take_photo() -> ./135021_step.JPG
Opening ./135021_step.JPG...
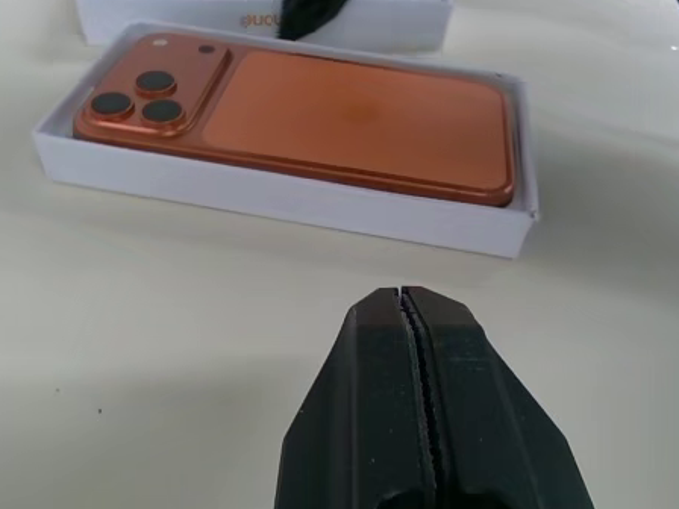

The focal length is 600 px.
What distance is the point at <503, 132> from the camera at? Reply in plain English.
Its depth is about 22.1 centimeters.
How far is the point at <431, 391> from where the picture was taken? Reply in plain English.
The depth is 6.7 centimeters.
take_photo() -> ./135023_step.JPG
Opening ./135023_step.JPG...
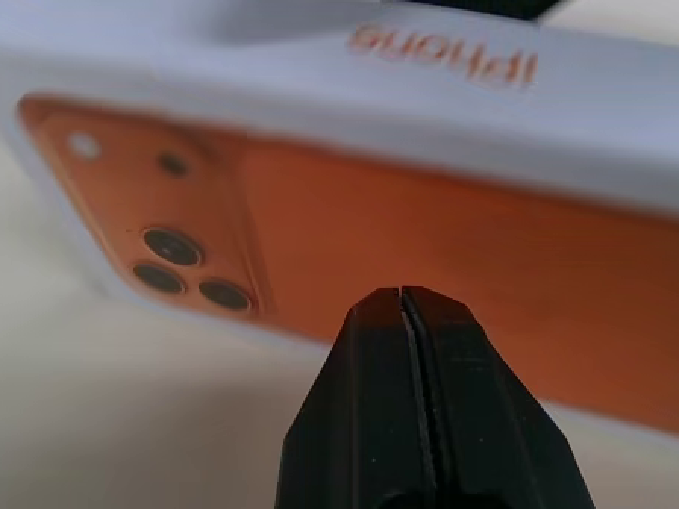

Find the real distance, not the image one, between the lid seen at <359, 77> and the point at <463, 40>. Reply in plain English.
2.0 centimeters or so.
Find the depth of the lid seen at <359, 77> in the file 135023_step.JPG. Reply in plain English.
It's 9.3 centimeters away.
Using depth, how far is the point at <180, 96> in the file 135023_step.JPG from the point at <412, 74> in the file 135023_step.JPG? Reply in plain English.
Best guess: 3.9 centimeters.
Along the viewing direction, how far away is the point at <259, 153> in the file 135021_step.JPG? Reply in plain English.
The camera is 20.1 centimeters from the point at <259, 153> in the file 135021_step.JPG.
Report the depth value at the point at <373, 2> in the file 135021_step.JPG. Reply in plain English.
29.1 centimeters from the camera.
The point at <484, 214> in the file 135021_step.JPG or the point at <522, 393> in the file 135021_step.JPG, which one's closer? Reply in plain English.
The point at <522, 393> in the file 135021_step.JPG, by the look of it.
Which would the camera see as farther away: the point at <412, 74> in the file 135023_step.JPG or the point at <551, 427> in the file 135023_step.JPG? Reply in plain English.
The point at <412, 74> in the file 135023_step.JPG lies farther out.
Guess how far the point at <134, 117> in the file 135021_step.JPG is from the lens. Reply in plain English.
Somewhere near 20.9 centimeters.
